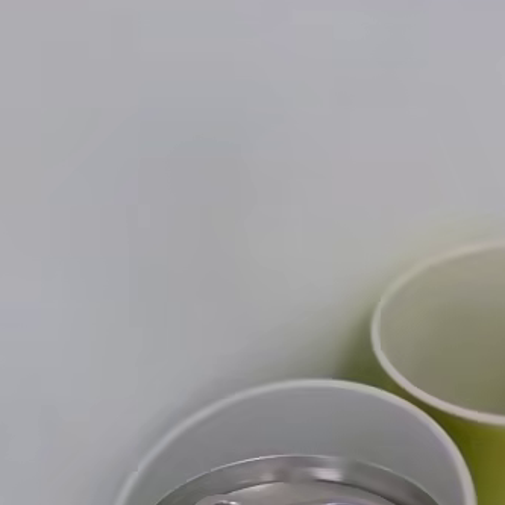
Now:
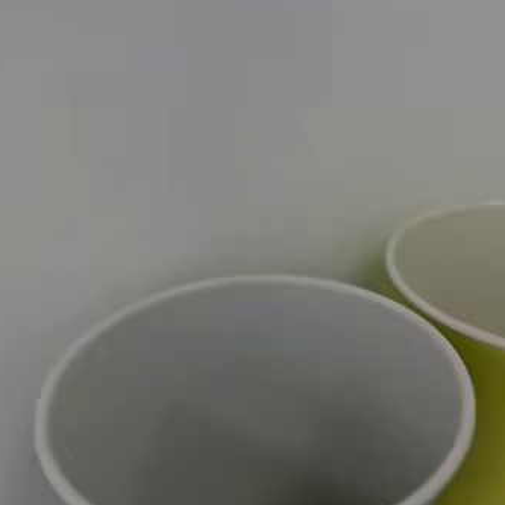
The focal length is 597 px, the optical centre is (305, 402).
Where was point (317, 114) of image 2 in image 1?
[293, 252]
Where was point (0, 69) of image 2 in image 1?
[21, 319]
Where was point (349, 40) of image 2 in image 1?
[308, 183]
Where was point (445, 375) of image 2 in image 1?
[454, 489]
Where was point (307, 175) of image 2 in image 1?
[294, 303]
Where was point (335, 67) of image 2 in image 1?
[300, 209]
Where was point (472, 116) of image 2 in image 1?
[432, 202]
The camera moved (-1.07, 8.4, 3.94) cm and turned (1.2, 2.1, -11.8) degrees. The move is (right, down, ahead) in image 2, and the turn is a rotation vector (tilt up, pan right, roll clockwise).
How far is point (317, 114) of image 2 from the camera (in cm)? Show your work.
Same point in image 1: (293, 252)
Lens distortion: small
With the camera's turn undone = (293, 252) rotated by (-1.2, -2.1, 11.8) degrees = (301, 264)
Disparity in y = 264 − 114 = 150 px
Pixels from centre = 264 − 402 = -138 px
Depth = (focal length × move down − pixels from centre × move ahead) / disparity = (597 × 8.4 − (-138) × 3.94) / 150 = (5014.8 − (-543.72)) / 150 = 5558.52 / 150 = 37.1 cm
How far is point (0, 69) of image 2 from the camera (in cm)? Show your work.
Same point in image 1: (21, 319)
Lens distortion: small
With the camera's turn undone = (21, 319) rotated by (-1.2, -2.1, 11.8) degrees = (17, 271)
Disparity in y = 271 − 69 = 202 px
Pixels from centre = 271 − 402 = -131 px
Depth = (focal length × move down − pixels from centre × move ahead) / disparity = (597 × 8.4 − (-131) × 3.94) / 202 = (5014.8 − (-516.14)) / 202 = 5530.94 / 202 = 27.4 cm
